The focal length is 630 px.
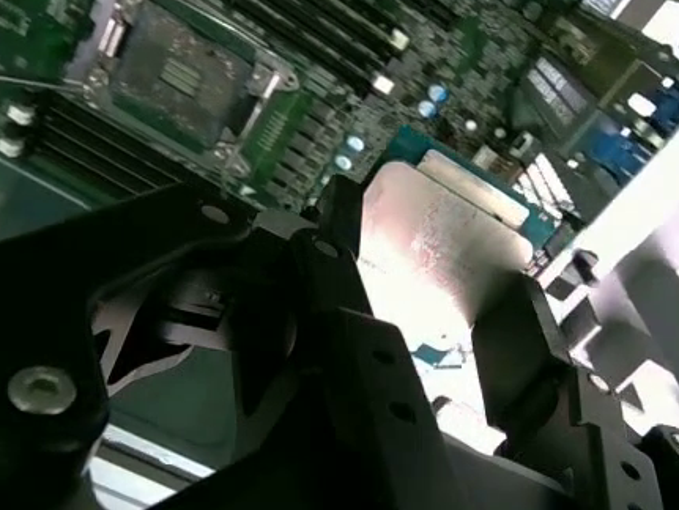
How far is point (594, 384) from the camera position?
118mm

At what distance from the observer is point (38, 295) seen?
7.9 centimetres

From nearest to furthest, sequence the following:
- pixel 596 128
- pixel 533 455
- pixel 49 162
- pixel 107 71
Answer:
1. pixel 533 455
2. pixel 596 128
3. pixel 107 71
4. pixel 49 162

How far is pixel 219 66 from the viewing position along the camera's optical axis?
1.062ft

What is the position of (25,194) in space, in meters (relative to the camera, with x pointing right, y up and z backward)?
(-0.165, 0.032, -0.343)

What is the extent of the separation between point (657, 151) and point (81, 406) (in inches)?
6.64

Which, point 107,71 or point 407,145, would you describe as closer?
point 407,145

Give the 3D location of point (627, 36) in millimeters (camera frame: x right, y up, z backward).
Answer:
(102, 78, -219)

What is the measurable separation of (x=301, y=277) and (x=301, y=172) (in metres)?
0.249

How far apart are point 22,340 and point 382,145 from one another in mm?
281

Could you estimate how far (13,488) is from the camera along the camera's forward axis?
6.3 centimetres

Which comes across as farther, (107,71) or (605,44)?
(107,71)

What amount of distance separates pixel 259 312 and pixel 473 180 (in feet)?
0.206

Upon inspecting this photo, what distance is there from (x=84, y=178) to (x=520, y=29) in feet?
0.804

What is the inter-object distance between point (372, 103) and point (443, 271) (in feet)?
0.627

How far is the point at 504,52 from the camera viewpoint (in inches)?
12.19

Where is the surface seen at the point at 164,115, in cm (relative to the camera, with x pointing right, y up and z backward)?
(-9.1, 7.2, -33.8)

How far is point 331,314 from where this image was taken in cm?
9.4

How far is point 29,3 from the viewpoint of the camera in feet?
1.052

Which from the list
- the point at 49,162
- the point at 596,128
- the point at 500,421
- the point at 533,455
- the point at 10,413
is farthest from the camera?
the point at 49,162

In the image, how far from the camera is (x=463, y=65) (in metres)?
0.314

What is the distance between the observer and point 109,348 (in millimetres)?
93
